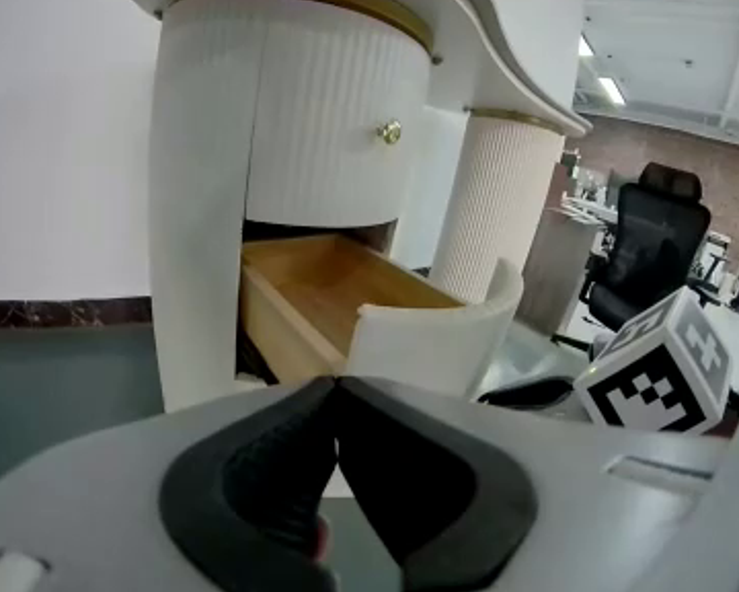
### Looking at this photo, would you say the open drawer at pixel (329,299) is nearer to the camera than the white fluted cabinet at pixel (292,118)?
No.

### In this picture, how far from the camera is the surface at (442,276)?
100.8 cm.

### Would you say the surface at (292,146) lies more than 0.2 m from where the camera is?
Yes.

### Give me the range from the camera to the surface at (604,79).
331.9 cm.

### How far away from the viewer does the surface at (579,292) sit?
157.2 cm.

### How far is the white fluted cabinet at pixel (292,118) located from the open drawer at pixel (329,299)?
30.9 cm.

